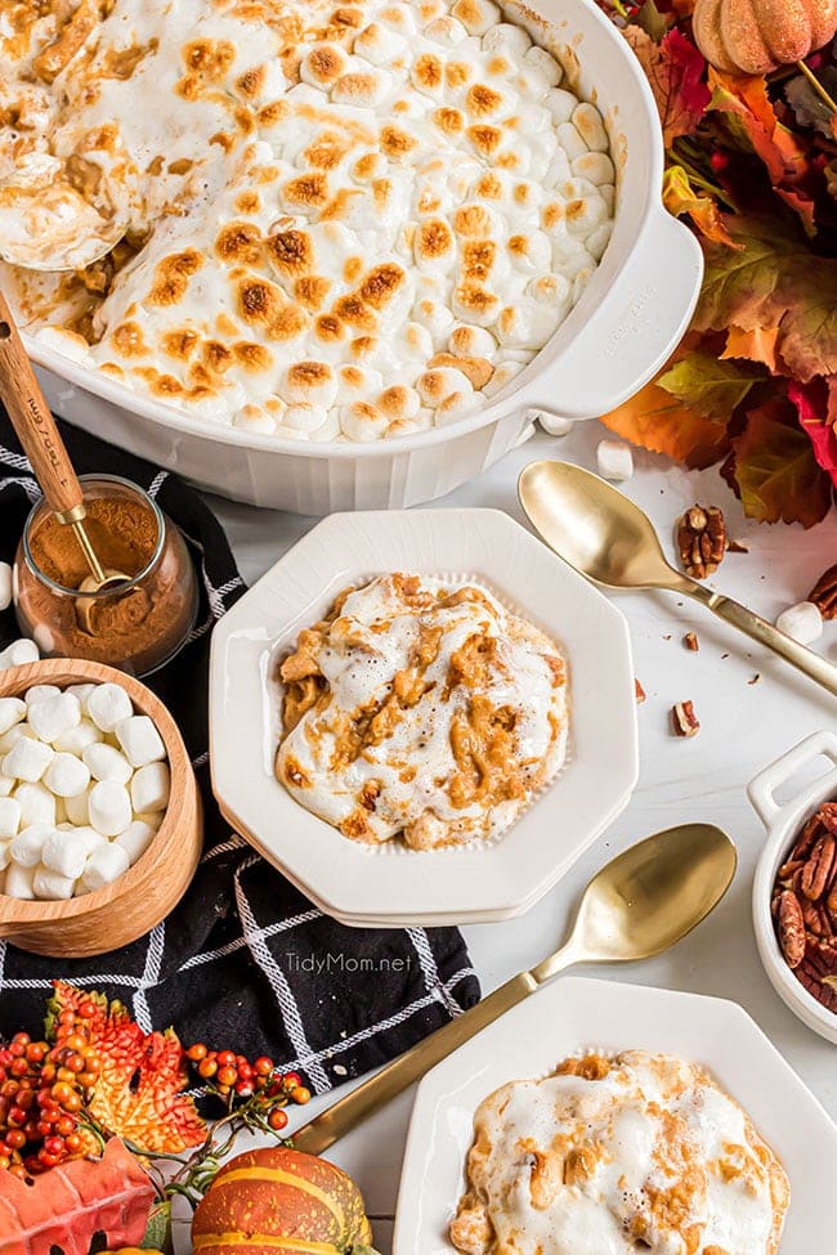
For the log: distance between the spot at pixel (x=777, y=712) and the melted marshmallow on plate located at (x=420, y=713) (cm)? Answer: 16.0 centimetres.
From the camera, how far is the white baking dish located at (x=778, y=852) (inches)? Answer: 30.3 inches.
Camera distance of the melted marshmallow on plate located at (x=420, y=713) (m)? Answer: 0.762 metres.
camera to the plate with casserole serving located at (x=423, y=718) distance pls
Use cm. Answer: 76.1 centimetres.
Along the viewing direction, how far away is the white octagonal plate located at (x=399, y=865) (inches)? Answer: 29.2 inches.
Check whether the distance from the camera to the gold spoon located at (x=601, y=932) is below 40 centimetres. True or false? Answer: False.
